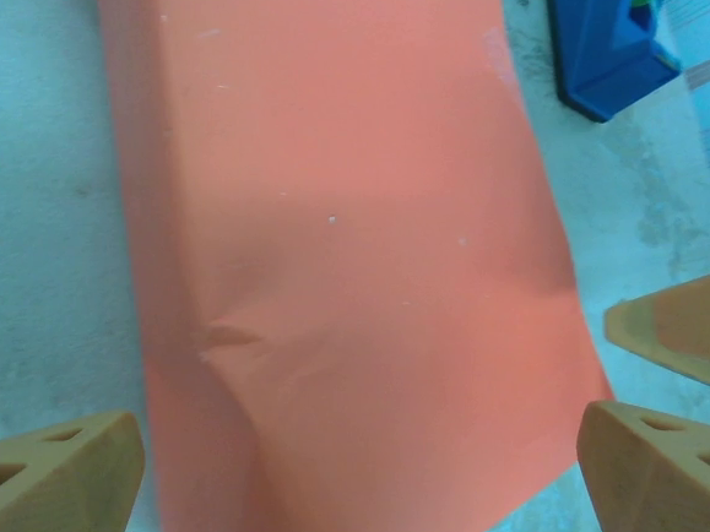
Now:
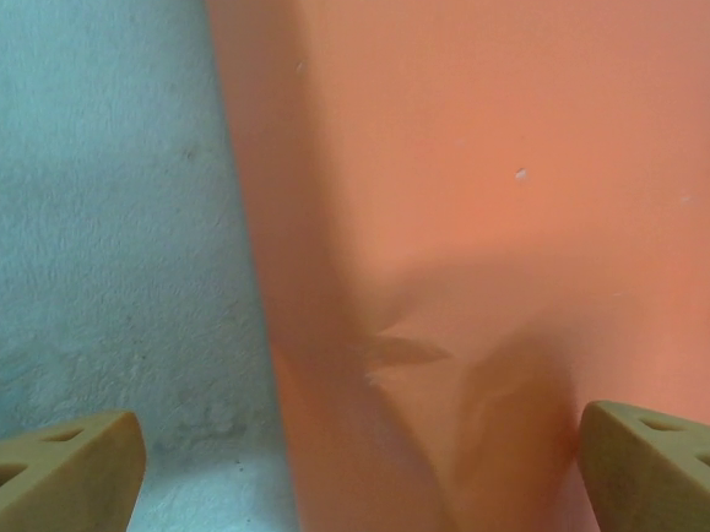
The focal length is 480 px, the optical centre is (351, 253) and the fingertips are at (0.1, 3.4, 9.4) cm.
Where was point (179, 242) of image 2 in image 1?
[66, 265]
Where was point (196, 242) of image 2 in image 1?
[82, 266]
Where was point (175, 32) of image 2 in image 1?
[77, 92]
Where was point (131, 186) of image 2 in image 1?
[25, 215]
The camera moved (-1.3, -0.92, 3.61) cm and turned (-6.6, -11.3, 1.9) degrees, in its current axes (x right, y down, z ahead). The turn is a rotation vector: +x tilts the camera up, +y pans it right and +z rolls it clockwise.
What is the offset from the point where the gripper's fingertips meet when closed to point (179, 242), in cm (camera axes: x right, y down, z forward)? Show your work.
Match in image 1: (66, 265)
Lens distortion: small
With the camera's turn undone = (66, 265) rotated by (6.6, 11.3, -1.9) degrees = (181, 218)
Parallax in y = 218 - 242 = -24 px
Pixels from centre = 218 - 253 = -35 px
Depth = (focal length × move down - pixels from centre × move ahead) / parallax = (480 × (-0.92) - (-35) × 3.61) / (-24) = (-441.6 - (-126.35)) / (-24) = -315.25 / (-24) = 13.1 cm
Right of the camera = (x - centre x) × depth / focal length = (179 - 351) × 13.1 / 480 = -4.7 cm
Down from the camera = (y - centre y) × depth / focal length = (242 - 253) × 13.1 / 480 = -0.3 cm
From the fingertips = (right, down, depth) - fingertips = (-4.7, -0.3, 13.1) - (0.1, 3.4, 9.4) = (-4.8, -3.7, 3.7) cm
Between the fingers? no
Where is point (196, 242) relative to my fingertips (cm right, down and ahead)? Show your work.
Match in image 1: (82, 266)
Lens distortion: small
With the camera's turn undone = (82, 266) rotated by (6.6, 11.3, -1.9) degrees = (195, 218)
Parallax in y = 218 - 242 = -24 px
Pixels from centre = 218 - 253 = -35 px
Depth = (focal length × move down - pixels from centre × move ahead) / parallax = (480 × (-0.92) - (-35) × 3.61) / (-24) = (-441.6 - (-126.35)) / (-24) = -315.25 / (-24) = 13.1 cm
Right of the camera = (x - centre x) × depth / focal length = (196 - 351) × 13.1 / 480 = -4.2 cm
Down from the camera = (y - centre y) × depth / focal length = (242 - 253) × 13.1 / 480 = -0.3 cm
From the fingertips = (right, down, depth) - fingertips = (-4.2, -0.3, 13.1) - (0.1, 3.4, 9.4) = (-4.3, -3.7, 3.7) cm
Between the fingers? no
